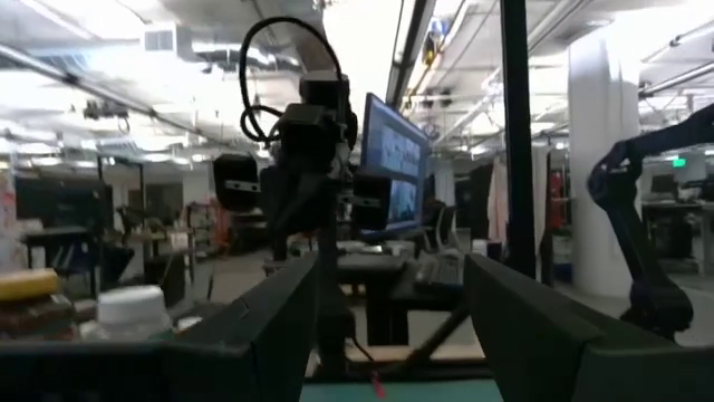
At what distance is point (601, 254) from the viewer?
3612 millimetres

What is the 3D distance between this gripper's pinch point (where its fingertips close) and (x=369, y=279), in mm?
1009

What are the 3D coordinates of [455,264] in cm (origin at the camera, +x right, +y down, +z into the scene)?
(34.1, 21.4, 129.2)

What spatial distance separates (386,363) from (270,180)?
1.666 ft

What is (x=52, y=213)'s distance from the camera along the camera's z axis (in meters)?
3.592

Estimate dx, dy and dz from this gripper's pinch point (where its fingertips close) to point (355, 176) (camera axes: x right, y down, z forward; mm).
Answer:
(-15, -47, 255)

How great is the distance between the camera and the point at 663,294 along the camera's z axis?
0.634 metres

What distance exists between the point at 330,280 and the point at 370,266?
43.9 centimetres

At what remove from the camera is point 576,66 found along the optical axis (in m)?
3.808

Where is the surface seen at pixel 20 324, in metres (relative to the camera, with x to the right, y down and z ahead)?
(-0.292, 0.103, 0.307)

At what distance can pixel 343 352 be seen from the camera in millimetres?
684

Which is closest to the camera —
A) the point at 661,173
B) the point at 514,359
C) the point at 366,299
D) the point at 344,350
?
the point at 514,359

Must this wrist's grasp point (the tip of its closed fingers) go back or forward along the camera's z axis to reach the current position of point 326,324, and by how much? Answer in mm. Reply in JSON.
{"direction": "forward", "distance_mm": 537}

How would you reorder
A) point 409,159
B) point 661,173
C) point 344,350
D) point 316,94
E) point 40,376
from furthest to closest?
point 661,173 > point 409,159 > point 344,350 > point 316,94 > point 40,376

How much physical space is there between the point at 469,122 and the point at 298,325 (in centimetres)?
531.9

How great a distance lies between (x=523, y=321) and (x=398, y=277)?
42.73 inches

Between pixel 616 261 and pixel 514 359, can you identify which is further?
pixel 616 261

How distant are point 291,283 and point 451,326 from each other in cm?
64.7

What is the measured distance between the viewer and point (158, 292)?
348 millimetres

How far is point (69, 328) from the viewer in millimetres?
339

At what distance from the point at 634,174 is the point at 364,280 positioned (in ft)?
2.360

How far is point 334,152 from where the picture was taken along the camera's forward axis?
37.7 centimetres

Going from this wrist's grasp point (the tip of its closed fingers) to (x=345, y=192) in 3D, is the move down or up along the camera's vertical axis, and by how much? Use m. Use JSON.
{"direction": "up", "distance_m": 0.031}

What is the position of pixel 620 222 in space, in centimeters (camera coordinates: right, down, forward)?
(50.5, 3.6, 69.4)

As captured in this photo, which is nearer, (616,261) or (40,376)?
(40,376)

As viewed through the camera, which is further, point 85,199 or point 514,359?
point 85,199

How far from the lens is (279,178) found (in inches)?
14.18
